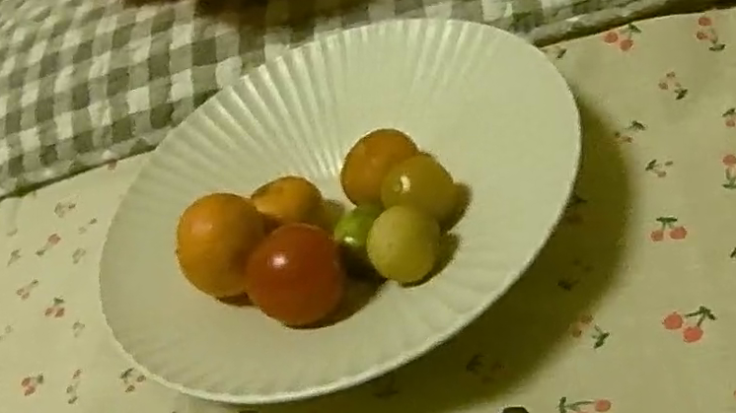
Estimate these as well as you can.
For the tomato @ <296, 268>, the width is 4 centimetres.
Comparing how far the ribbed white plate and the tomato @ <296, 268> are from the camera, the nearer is the tomato.
